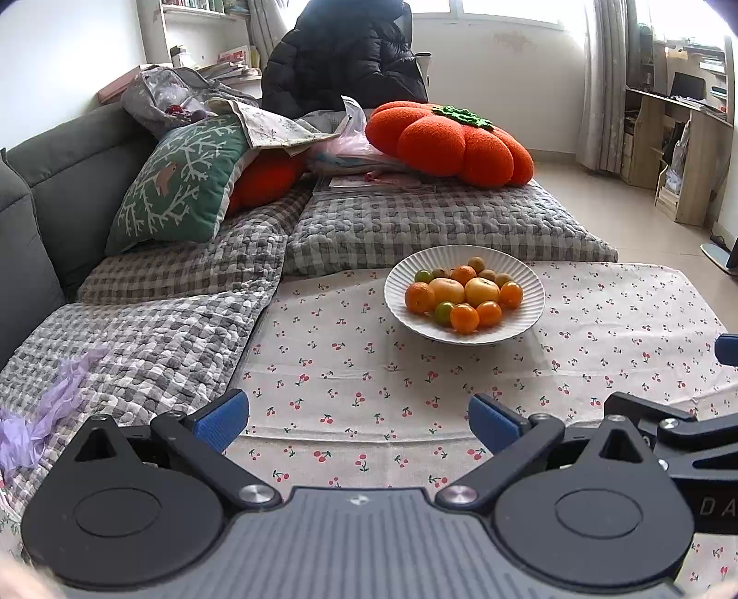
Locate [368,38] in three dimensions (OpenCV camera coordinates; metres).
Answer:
(0.040, -1.073, 1.009)

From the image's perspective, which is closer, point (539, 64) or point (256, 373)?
point (256, 373)

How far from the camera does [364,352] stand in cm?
42.7

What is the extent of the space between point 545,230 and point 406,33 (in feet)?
3.820

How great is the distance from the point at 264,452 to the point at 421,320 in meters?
0.236

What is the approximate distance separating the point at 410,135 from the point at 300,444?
53.4 cm

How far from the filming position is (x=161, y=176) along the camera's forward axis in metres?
0.549

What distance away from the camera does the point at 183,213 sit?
534mm

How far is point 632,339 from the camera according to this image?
0.365m

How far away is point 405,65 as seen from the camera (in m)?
0.972

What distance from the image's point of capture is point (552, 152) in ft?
6.618

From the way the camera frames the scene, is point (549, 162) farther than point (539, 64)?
Yes

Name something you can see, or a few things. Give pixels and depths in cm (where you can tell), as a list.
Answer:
- orange persimmon cushion (452, 138): 54.5 cm
- cherry-print tablecloth (351, 383): 39.2 cm
- green cushion (180, 184): 53.5 cm
- grey sofa (56, 184)
- white ribbed plate (397, 286): 45.9 cm

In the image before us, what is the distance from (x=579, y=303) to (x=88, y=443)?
1.809 feet

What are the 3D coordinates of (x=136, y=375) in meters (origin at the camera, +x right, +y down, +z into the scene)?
(-0.264, 0.071, 0.346)

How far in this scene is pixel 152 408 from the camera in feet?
1.053

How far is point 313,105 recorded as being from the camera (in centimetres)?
107.9

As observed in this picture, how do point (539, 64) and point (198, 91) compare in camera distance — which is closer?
point (198, 91)
